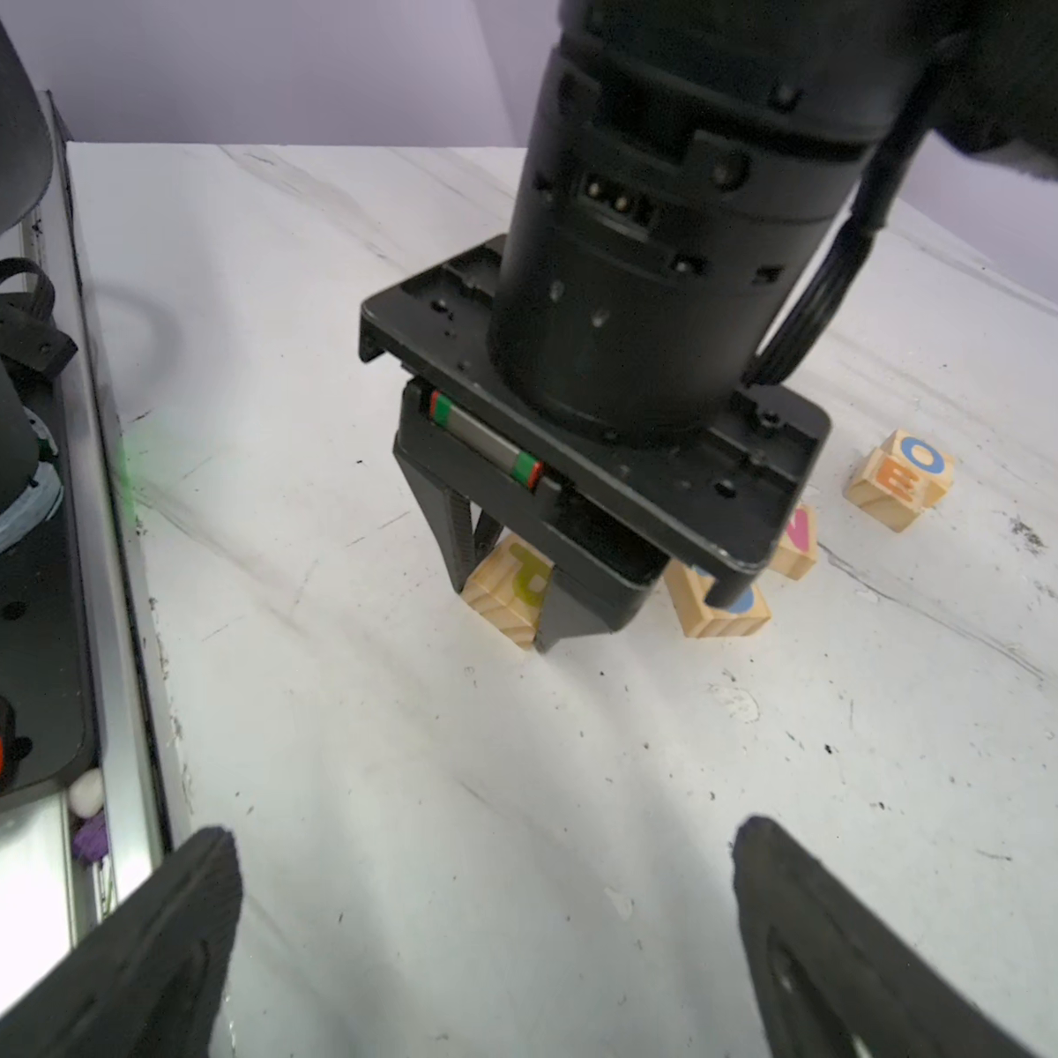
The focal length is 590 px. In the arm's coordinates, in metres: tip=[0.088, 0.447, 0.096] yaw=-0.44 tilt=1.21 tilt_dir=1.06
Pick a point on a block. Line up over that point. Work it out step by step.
Block: at (503, 589)
Where the gripper would land: (423, 942)
Error right in the picture ~ 0.019 m
Error up in the picture ~ 0.093 m
Picture right, in the arm's axes = (cos(yaw), sin(yaw)) = (cos(-0.44), sin(-0.44)) = (0.905, -0.426)
Picture up, in the arm's axes = (-sin(yaw), cos(yaw)) = (0.426, 0.905)
Move = error right * picture right + error up * picture up = 0.019 * (0.905, -0.426) + 0.093 * (0.426, 0.905) = (0.057, 0.076) m
New position = tip + move = (0.088, 0.447) + (0.057, 0.076) = (0.145, 0.523) m
Distance to move = sqrt(0.057**2 + 0.076**2) = 0.095 m
Lined up to begin with (within 0.02 m)? 0.095 >= 0.02, so no
